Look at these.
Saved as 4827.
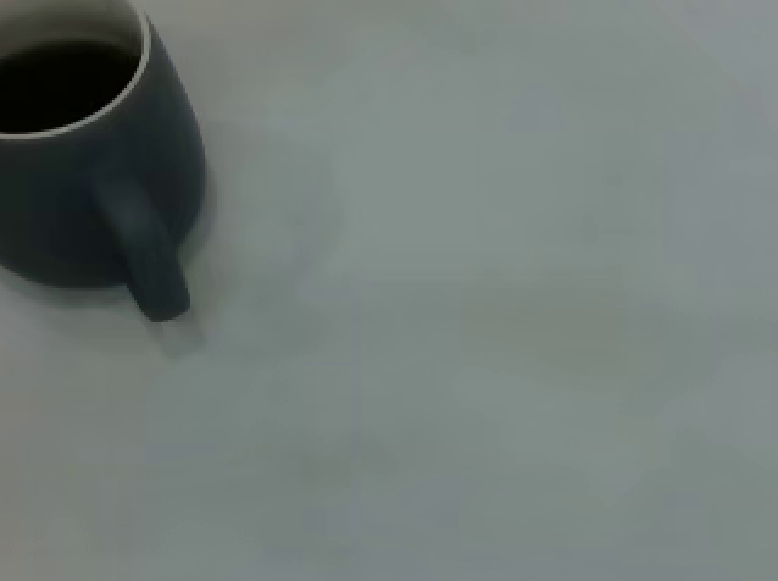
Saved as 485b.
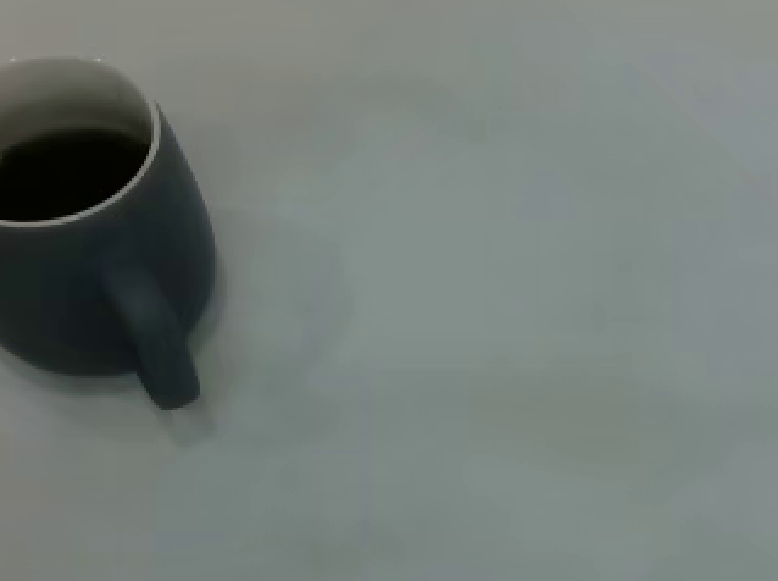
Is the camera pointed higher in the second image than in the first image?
yes
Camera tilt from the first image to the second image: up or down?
up
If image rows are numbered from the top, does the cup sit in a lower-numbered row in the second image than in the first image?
no
